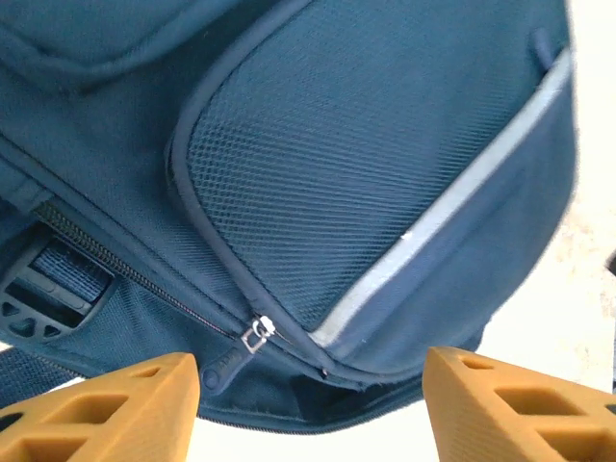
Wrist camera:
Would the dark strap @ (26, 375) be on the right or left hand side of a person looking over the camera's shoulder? left
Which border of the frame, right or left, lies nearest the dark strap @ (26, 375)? left
